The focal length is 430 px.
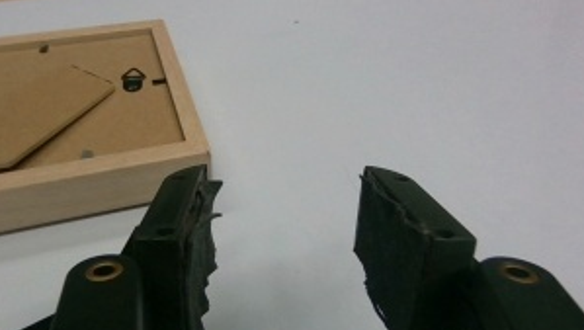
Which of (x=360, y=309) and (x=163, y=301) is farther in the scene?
(x=360, y=309)

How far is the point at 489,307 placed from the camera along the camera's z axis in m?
0.066

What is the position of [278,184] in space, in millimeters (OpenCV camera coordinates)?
(-7, 10, 211)

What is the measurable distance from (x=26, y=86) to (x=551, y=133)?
0.951 feet

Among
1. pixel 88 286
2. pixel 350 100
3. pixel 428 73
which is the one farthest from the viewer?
pixel 428 73

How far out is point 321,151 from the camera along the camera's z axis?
232 millimetres

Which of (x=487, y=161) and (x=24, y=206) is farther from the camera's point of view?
(x=487, y=161)

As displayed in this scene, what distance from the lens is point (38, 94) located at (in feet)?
0.632

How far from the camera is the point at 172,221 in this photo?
76 mm

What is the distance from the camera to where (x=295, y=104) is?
0.259 m

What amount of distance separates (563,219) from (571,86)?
0.130 metres

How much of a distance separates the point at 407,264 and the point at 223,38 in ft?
0.853

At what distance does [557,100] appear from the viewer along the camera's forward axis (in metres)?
0.292

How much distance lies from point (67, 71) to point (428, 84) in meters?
0.218

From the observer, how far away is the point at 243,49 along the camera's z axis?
29.7 centimetres

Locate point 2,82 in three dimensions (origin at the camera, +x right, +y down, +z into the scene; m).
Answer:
(-0.146, -0.042, 0.202)

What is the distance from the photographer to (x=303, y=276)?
176 millimetres

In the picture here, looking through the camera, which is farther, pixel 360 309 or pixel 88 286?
pixel 360 309

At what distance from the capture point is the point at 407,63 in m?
0.306

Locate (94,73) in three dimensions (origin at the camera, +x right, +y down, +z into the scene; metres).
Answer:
(-0.103, -0.048, 0.214)

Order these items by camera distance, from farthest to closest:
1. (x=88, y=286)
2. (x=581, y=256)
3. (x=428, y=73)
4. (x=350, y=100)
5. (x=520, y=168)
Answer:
(x=428, y=73)
(x=350, y=100)
(x=520, y=168)
(x=581, y=256)
(x=88, y=286)

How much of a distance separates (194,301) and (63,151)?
0.130 metres

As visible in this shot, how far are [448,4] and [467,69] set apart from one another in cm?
10.0
